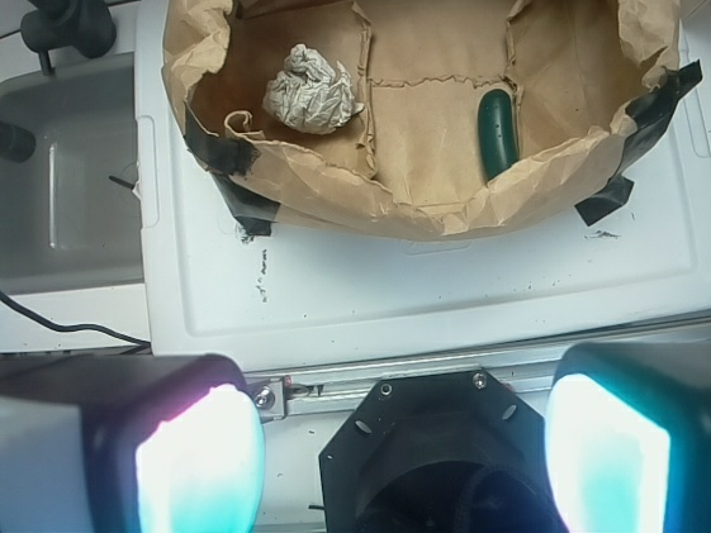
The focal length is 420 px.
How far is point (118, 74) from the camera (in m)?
0.323
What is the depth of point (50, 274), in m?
0.324
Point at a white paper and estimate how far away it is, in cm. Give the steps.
Position in the image: (311, 89)
Edges: (279, 72), (350, 117)
Size in pixels = sqrt((350 - 279)^2 + (117 - 72)^2) = 84 px
True size: about 5.3 cm
Depth = focal length * true size / size in pixels = 420 * 5.3 / 84 = 26.5 cm
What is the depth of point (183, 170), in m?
0.297
